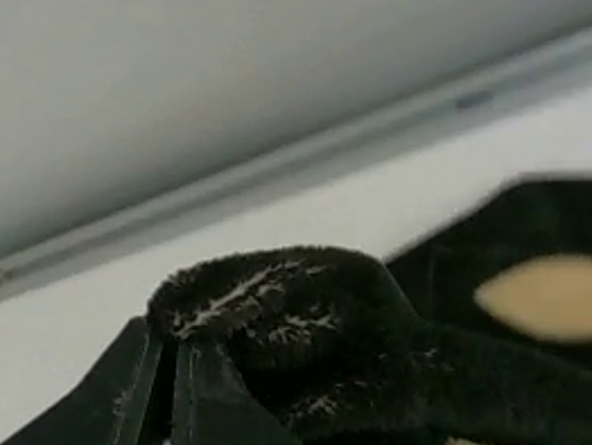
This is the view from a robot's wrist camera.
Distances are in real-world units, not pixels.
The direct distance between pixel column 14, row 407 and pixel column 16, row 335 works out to 49 millimetres.
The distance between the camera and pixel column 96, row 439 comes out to 90 millimetres.
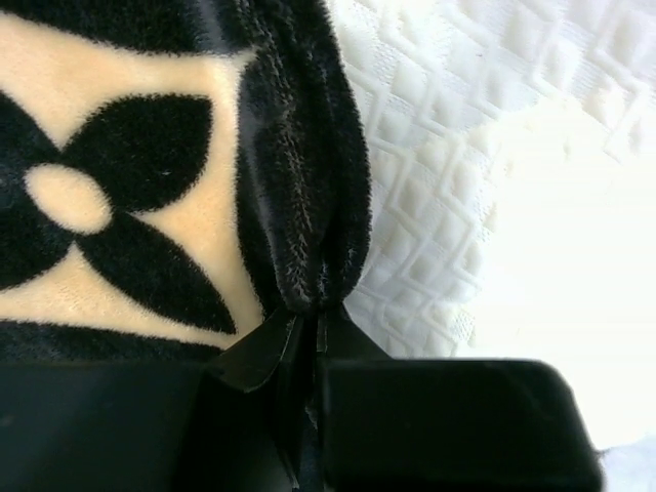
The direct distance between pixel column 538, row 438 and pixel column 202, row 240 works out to 124 millimetres.
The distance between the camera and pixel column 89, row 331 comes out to 151 millimetres.
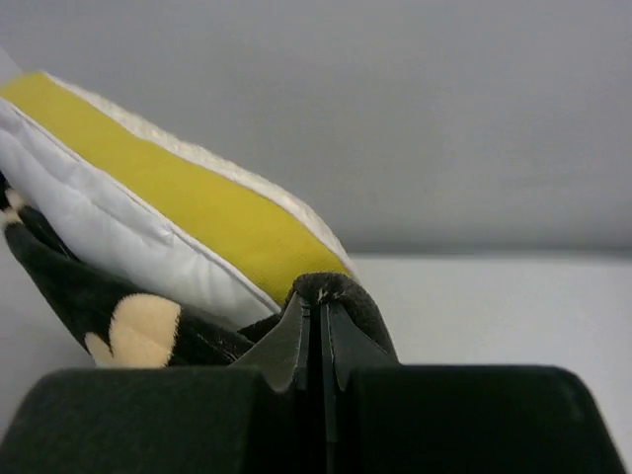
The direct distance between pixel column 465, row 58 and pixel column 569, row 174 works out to 269 millimetres.
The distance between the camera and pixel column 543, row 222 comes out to 719 millimetres.
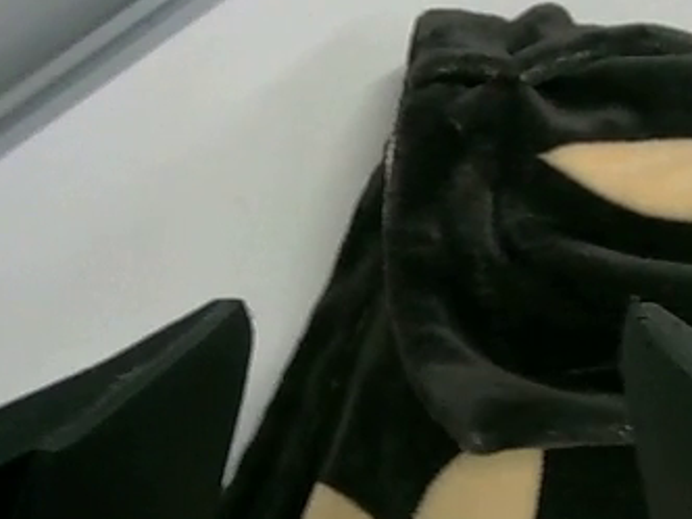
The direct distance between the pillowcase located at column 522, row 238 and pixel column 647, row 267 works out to 51 millimetres.
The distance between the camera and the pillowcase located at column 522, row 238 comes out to 327 millimetres.
